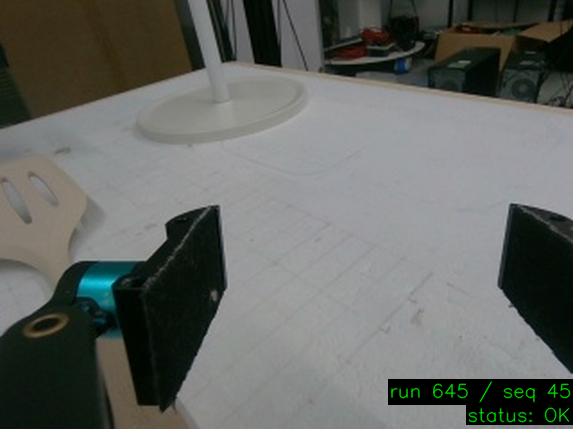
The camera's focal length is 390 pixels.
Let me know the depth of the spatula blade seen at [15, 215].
28.3 cm

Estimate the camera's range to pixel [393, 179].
29.3 cm

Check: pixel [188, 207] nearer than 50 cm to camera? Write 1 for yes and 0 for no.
1

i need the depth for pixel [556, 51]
209.1 cm

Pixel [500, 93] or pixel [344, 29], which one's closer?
pixel [500, 93]

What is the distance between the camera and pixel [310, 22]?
241.8 cm

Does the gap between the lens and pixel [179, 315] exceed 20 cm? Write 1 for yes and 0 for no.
0

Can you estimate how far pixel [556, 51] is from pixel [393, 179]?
249.5 cm

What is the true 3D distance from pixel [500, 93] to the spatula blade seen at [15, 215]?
177.1 cm

